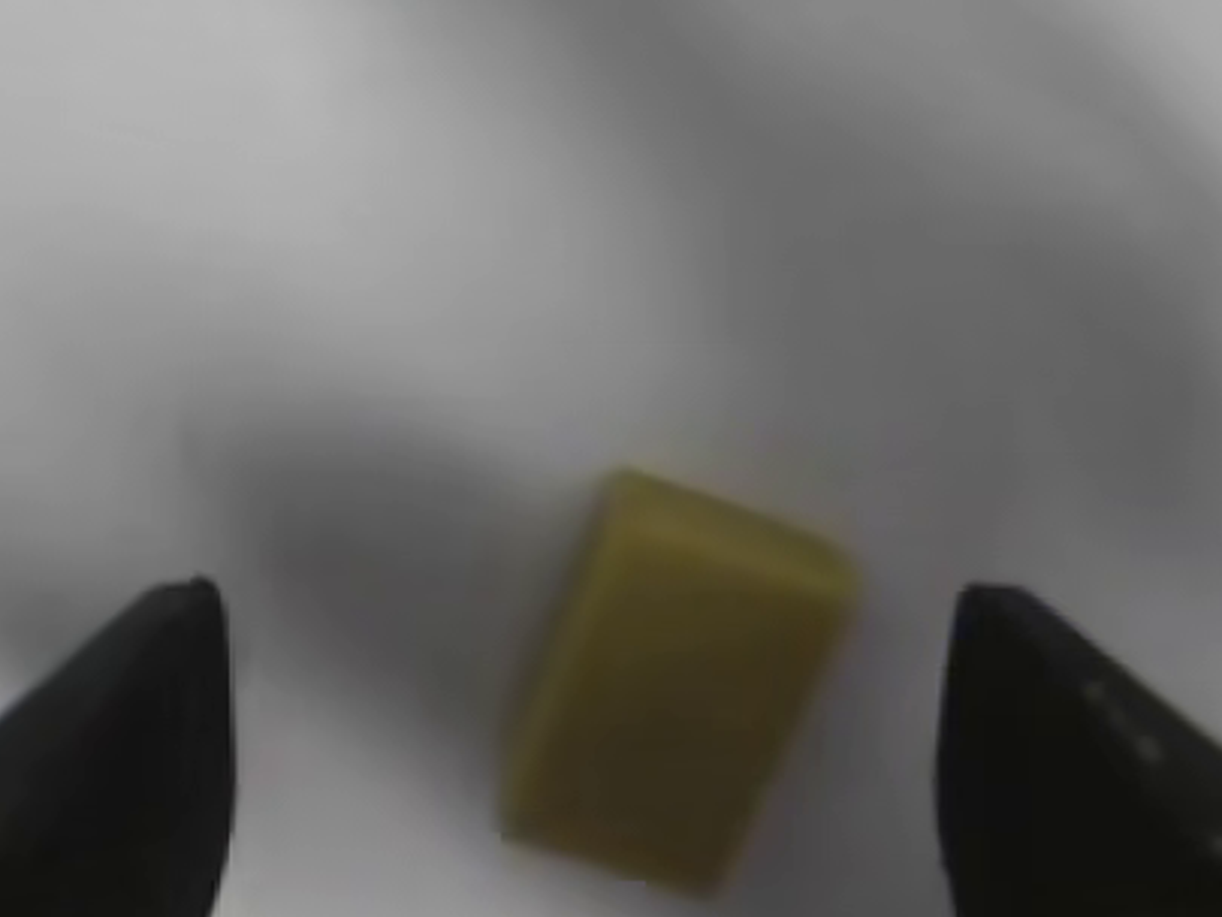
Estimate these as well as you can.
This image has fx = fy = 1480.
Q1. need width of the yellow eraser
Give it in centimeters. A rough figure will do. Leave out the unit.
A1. 2

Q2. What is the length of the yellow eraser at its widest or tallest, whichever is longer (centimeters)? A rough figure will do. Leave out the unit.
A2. 3

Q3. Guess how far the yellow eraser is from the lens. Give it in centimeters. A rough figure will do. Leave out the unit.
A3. 13

